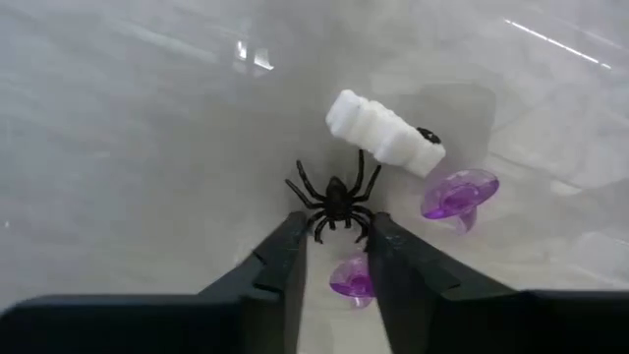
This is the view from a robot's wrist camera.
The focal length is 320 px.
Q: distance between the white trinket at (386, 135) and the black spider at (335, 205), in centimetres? 2.9 cm
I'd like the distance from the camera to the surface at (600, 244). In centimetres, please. 11.0 cm
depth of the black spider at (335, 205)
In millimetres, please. 97 mm
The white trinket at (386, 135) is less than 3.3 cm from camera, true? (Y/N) N
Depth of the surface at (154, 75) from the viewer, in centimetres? 8.3 cm
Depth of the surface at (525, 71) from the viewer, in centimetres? 8.6 cm
